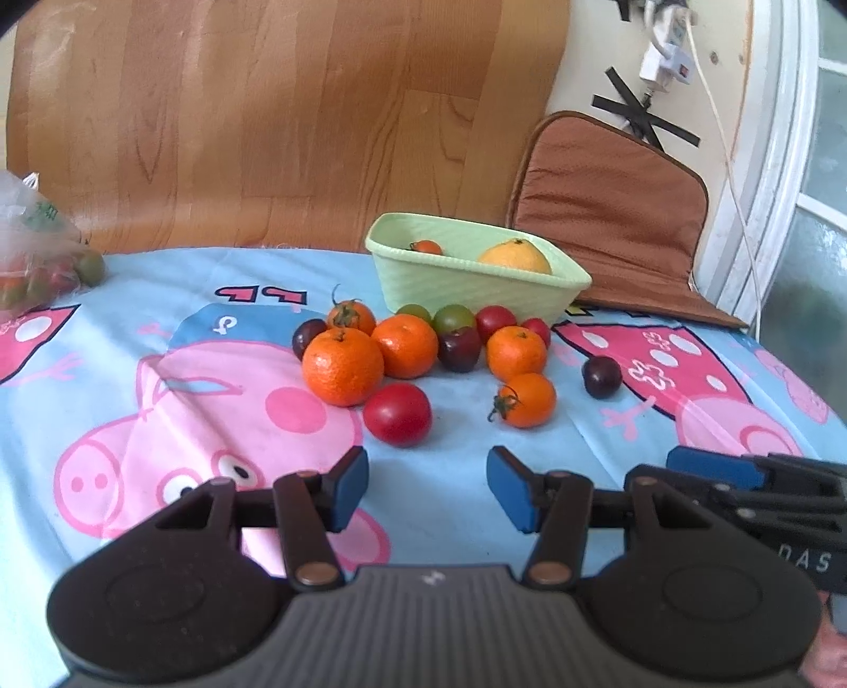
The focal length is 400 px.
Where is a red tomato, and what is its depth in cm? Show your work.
Position in the image: (397, 413)
Opposite edges: (375, 392), (424, 440)
Span in the image = √((424 - 375)² + (440 - 392)²) = 69 px
Actual span ≈ 3.1 cm
Distance = focal length × actual span / span in the image = 400 × 3.1 / 69 = 18.0 cm
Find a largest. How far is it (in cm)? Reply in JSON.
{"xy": [343, 365], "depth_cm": 18.8}
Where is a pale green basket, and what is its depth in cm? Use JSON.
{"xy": [466, 289], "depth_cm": 27.5}
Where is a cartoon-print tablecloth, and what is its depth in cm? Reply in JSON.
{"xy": [159, 339], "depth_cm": 21.8}
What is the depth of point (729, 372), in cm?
32.2
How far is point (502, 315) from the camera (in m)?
0.272
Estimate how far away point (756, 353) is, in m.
0.397
